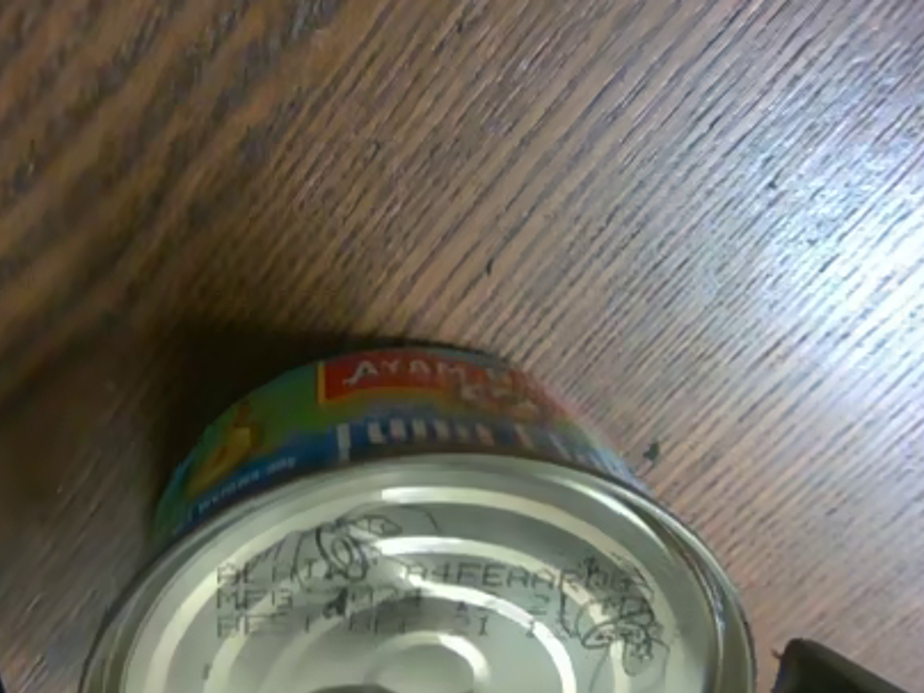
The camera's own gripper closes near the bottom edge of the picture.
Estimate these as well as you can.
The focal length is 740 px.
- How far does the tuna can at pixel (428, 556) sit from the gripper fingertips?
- 1.0 in
